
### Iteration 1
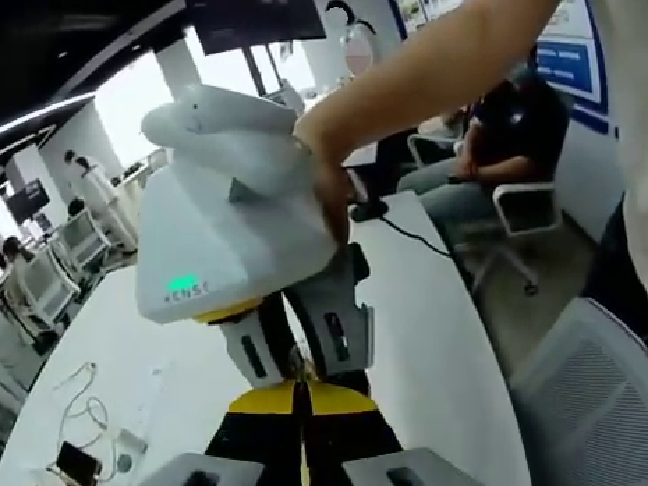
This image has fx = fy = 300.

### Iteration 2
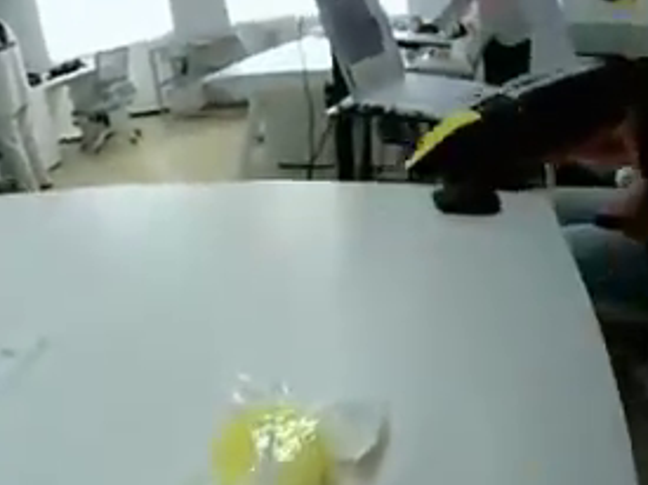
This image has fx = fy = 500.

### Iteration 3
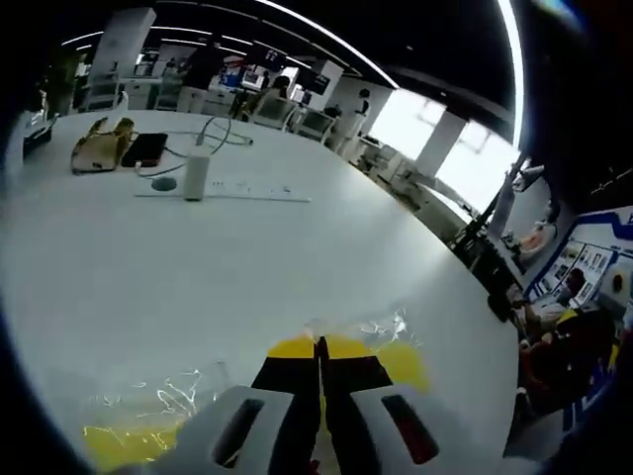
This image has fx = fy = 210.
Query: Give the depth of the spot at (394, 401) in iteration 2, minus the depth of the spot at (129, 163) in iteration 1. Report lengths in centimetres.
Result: -415.4 cm
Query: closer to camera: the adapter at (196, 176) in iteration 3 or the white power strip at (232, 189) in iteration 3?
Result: the adapter
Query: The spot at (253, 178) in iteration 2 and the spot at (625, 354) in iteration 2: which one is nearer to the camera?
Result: the spot at (625, 354) in iteration 2
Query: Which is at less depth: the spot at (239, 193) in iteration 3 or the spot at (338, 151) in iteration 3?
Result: the spot at (239, 193) in iteration 3
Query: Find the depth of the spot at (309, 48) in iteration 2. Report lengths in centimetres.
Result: 308.6 cm
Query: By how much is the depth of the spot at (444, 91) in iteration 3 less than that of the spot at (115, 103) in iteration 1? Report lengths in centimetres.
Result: 92.3 cm
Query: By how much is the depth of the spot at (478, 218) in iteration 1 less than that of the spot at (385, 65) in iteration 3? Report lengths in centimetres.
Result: 251.1 cm
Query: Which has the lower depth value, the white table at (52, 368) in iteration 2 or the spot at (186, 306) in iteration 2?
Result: the white table at (52, 368) in iteration 2
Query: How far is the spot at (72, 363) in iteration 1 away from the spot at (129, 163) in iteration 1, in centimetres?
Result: 529.7 cm
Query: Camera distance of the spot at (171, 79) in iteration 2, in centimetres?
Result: 470.3 cm
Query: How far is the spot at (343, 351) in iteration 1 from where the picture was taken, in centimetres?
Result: 14.4 cm
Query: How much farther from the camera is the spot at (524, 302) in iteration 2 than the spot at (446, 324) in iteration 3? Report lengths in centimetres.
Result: 23.1 cm
